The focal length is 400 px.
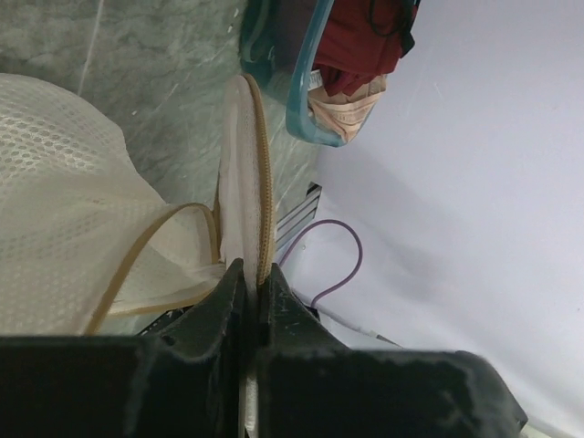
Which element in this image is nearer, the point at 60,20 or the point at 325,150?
the point at 60,20

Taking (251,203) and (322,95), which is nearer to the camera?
(251,203)

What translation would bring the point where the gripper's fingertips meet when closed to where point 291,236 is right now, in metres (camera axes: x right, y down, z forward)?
(0.011, 0.015, 0.592)

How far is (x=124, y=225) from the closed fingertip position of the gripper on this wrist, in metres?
0.147

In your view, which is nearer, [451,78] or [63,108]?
[63,108]

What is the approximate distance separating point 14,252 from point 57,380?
0.737ft

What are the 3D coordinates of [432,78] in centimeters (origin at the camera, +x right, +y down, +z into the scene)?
(20.1, -20.1, 57.0)

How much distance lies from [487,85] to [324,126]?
0.270 metres

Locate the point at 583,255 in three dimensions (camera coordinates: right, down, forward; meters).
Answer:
(0.408, 0.051, 0.563)

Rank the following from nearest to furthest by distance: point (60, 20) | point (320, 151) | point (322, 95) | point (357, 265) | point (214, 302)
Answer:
point (214, 302), point (60, 20), point (322, 95), point (320, 151), point (357, 265)

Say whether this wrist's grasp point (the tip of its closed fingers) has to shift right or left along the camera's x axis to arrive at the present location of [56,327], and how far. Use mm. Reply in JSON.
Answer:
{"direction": "left", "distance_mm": 122}

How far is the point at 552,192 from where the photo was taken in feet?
1.808

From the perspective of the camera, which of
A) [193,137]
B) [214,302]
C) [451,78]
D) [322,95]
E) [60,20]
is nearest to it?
[214,302]

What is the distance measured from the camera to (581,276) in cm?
57.5

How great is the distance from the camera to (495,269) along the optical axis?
25.09 inches

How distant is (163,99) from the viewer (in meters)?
0.303

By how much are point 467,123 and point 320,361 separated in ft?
2.005

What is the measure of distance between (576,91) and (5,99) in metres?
0.588

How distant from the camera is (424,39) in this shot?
55.6 centimetres

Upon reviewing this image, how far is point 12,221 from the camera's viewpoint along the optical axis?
0.682 feet

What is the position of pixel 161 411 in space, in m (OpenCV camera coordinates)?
(-0.013, 0.019, 0.037)

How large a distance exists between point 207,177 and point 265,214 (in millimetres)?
291

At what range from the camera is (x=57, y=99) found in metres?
0.215

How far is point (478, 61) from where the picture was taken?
534 millimetres

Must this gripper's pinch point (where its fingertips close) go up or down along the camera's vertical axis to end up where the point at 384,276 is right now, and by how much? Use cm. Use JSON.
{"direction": "down", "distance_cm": 8.9}

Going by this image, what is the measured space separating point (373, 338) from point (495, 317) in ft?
0.791

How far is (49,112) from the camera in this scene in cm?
21.1
